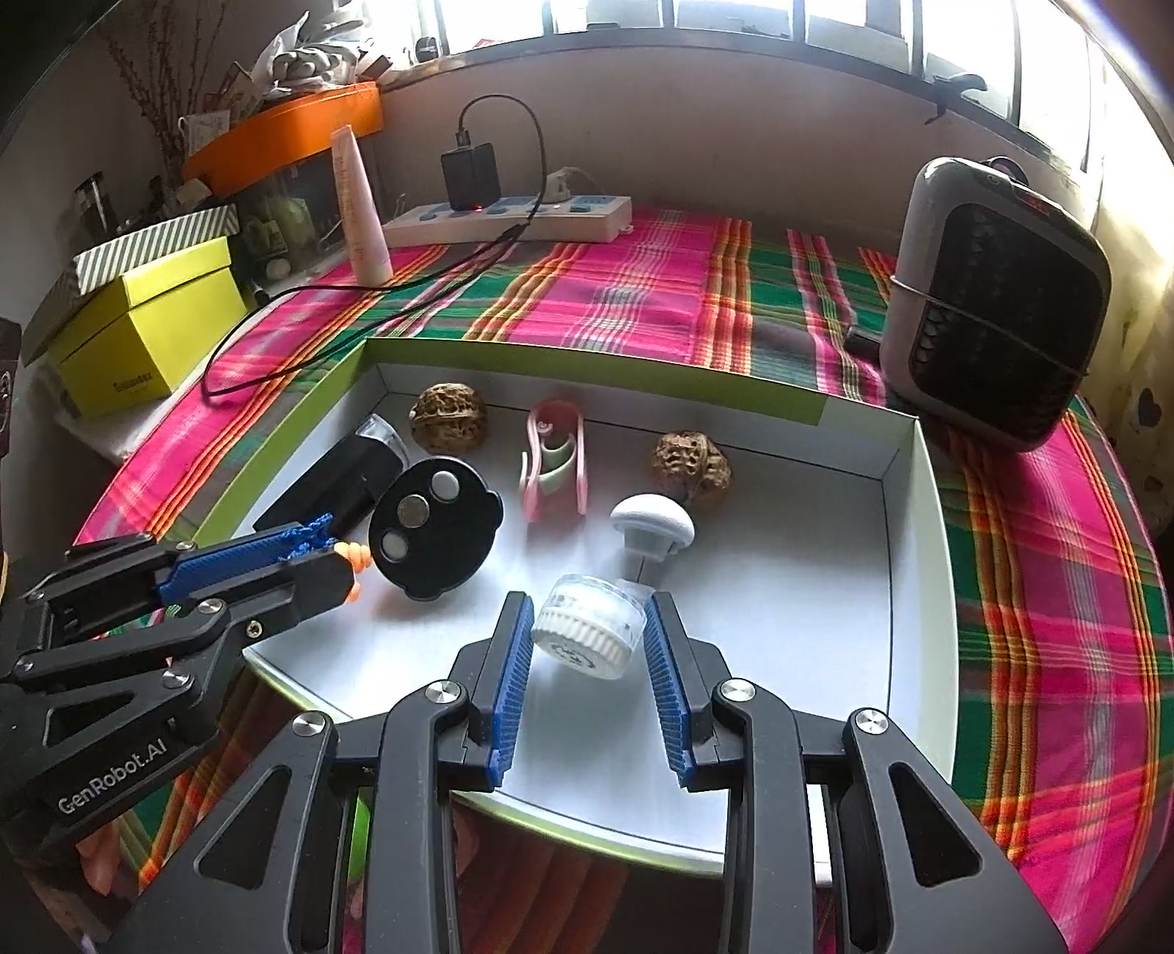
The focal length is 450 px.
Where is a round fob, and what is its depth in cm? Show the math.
Location: (434, 525)
Edge pixels: (389, 580), (479, 474)
Size in the image = sqrt((479 - 389)^2 + (580 - 474)^2) = 139 px
Real size ≈ 4.4 cm
Distance = focal length * real size / size in the image = 450 * 4.4 / 139 = 14.2 cm
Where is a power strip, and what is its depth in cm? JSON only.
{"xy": [585, 216], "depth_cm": 32.0}
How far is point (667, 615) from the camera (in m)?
0.105
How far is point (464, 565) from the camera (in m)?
0.136
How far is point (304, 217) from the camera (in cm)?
37.9
